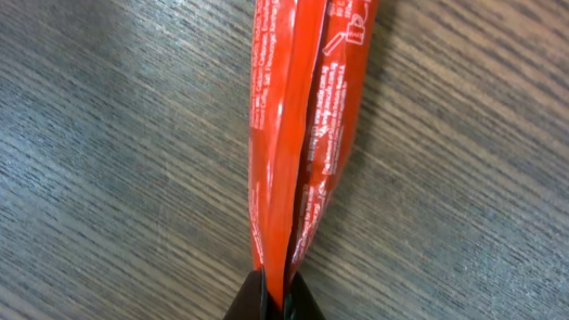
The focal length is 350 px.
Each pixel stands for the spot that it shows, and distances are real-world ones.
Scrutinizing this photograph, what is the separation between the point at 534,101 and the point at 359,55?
0.046 meters

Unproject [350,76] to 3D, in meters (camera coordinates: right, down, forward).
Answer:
(0.015, -0.018, 0.078)

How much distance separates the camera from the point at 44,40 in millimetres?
93

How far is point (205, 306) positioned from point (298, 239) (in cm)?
4.0

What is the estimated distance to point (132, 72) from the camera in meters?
0.092

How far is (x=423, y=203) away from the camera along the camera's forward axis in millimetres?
92

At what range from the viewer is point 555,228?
91 mm

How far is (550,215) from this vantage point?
9.1 centimetres

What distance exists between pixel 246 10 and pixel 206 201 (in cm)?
5.1

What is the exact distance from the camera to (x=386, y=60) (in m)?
0.087

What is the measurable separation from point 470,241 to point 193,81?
0.276 feet

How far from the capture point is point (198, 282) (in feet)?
0.332

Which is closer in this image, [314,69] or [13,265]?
[314,69]

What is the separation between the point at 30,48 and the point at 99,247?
2.32 inches

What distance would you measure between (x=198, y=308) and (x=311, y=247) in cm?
3.9

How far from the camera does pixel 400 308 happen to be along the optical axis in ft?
0.321

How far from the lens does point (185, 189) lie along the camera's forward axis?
9.7 centimetres

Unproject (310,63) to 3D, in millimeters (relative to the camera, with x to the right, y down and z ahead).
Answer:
(6, -21, 76)

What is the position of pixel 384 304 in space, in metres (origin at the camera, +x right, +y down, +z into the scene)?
(0.028, 0.040, 0.098)
